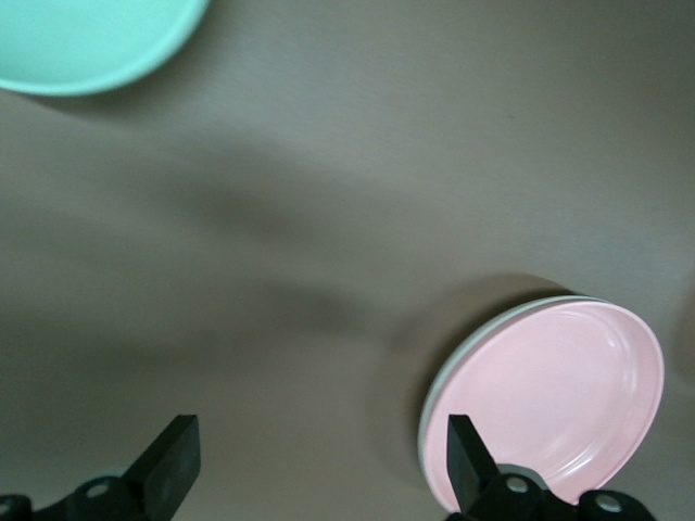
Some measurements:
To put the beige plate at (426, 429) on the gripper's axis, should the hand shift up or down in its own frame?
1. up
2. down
2
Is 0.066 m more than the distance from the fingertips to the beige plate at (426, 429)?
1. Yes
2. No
2
